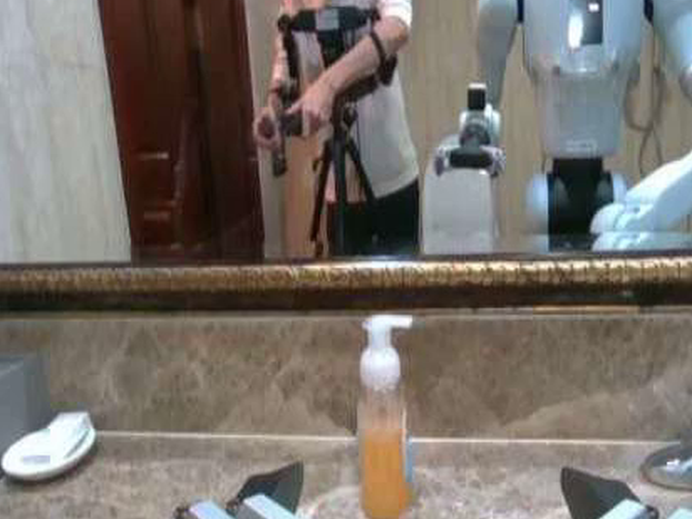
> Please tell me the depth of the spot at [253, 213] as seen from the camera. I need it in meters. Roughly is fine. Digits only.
2.07
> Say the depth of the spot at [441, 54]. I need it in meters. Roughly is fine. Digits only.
2.85
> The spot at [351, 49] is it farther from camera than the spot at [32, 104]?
Yes
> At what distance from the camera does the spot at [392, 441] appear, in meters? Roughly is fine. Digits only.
0.53
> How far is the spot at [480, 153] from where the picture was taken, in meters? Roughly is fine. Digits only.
1.04
